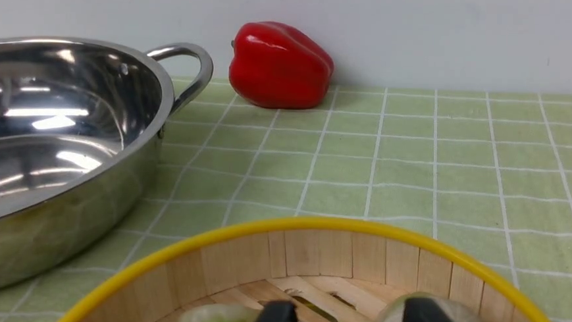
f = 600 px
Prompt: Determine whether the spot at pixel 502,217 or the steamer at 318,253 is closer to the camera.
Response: The steamer at 318,253.

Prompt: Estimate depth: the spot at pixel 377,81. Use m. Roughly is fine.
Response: Approximately 0.58 m.

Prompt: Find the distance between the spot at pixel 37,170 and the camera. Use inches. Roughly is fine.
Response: Approximately 18 in.

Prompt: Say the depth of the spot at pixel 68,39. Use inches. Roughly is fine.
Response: Approximately 19 in.

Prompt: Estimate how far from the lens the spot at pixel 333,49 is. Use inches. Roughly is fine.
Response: Approximately 23 in.

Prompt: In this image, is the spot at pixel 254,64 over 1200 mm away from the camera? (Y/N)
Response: N.

